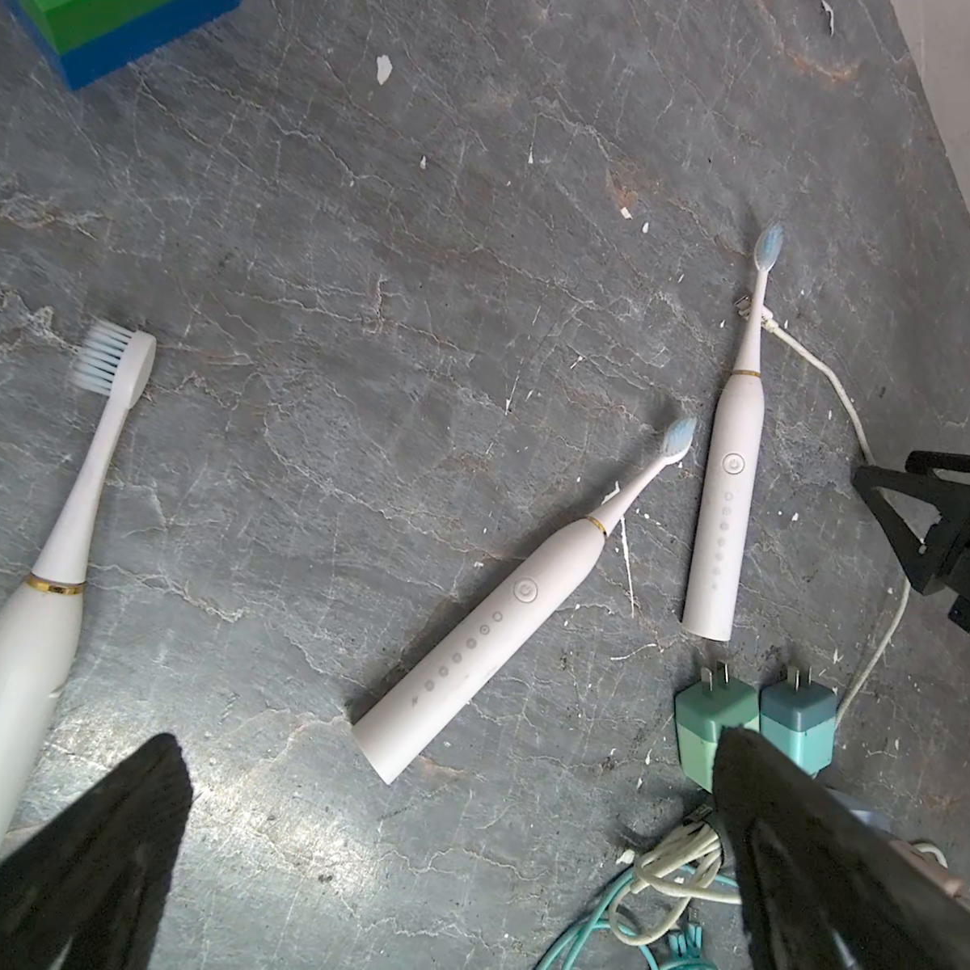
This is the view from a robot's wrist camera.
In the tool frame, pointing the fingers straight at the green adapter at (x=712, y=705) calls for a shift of 14.1 cm right and 15.5 cm down.
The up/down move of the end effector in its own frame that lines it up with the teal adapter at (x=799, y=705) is 18.1 cm down.
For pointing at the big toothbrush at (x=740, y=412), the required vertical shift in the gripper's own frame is down.
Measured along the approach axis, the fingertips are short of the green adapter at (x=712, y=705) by 14.6 cm.
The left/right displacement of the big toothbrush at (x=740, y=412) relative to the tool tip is 15.4 cm right.
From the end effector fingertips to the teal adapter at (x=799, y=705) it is 32.2 cm.
